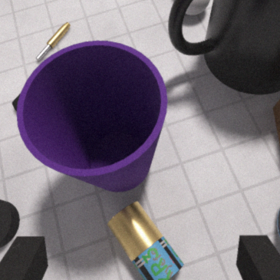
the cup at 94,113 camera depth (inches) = 7.7
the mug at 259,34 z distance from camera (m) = 0.176
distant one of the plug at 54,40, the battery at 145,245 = plug
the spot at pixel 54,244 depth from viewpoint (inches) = 8.0
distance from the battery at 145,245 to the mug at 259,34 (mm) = 149
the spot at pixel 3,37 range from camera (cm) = 27.5
